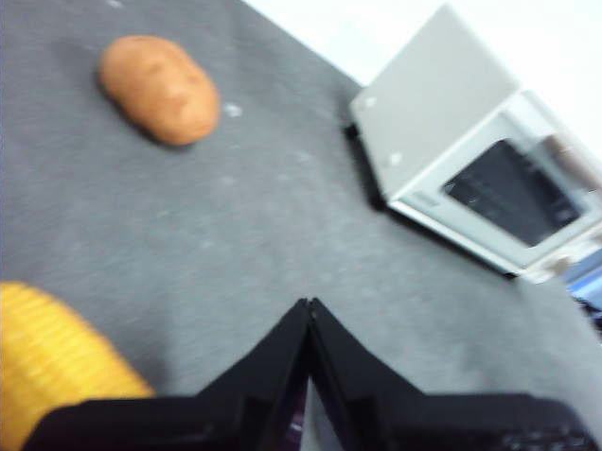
> Please give distance of the oven at (x=481, y=159) from point (x=20, y=153).
(a) 71 centimetres
(b) 23 centimetres
(c) 41 centimetres
c
> Need the farther of the oven at (x=481, y=159) and the potato at (x=161, y=89) from the camera.
(a) the potato
(b) the oven
b
> Range to point (x=272, y=194)?
(a) 39 centimetres
(b) 25 centimetres
a
> Of the two, point (x=345, y=423) and point (x=102, y=153), which is closest to the camera?
(a) point (x=345, y=423)
(b) point (x=102, y=153)
a
> Is point (x=458, y=19) less than 60 centimetres out from the lens?
(a) No
(b) Yes
b
> Is point (x=20, y=153) at a shallower depth than point (x=8, y=361)?
(a) No
(b) Yes
a
> From point (x=8, y=361), how far is the potato at (x=161, y=89)?
(a) 20 centimetres
(b) 44 centimetres
(c) 96 centimetres
(d) 9 centimetres
a
> Based on this photo, what's the distance between point (x=458, y=19) and point (x=345, y=423)?
(a) 245 centimetres
(b) 53 centimetres
(c) 25 centimetres
(d) 114 centimetres
b
